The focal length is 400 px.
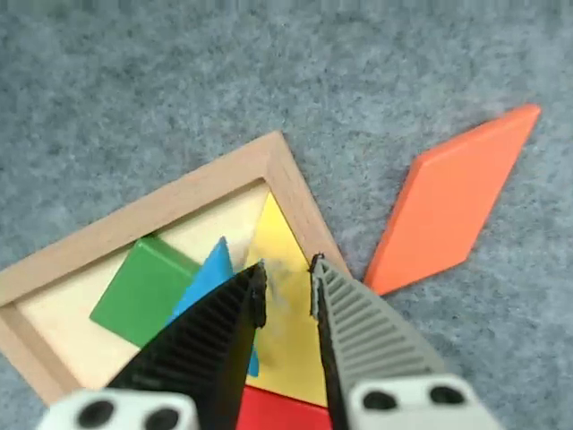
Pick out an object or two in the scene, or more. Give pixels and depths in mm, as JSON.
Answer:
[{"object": "light blue triangle", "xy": [212, 277], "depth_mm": 125}, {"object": "yellow triangle", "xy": [286, 345], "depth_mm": 137}, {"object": "green square", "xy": [142, 288], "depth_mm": 131}, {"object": "square wooden tray", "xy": [179, 192], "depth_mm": 121}, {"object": "orange parallelogram", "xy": [452, 196], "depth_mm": 120}]

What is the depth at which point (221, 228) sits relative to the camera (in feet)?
0.433

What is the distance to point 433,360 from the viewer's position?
84 mm

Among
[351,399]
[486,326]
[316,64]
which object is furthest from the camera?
[486,326]

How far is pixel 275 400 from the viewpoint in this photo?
0.143 meters

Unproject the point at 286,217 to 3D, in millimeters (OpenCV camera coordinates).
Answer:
(0, 0, 123)

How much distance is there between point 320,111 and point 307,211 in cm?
3.0

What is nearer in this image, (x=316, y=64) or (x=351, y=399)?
(x=351, y=399)

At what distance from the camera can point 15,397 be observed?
0.521ft

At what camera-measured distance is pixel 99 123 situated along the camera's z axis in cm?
12.4

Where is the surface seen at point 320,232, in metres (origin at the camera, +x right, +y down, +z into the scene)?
(0.011, 0.005, 0.125)

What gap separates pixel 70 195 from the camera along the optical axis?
132 millimetres

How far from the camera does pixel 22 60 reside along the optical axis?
0.389 ft

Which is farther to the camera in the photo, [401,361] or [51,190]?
[51,190]

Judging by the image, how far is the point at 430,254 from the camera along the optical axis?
126 millimetres

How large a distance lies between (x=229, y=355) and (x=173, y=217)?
1.91 inches

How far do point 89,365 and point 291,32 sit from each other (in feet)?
0.444

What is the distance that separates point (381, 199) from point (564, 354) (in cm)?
9.2
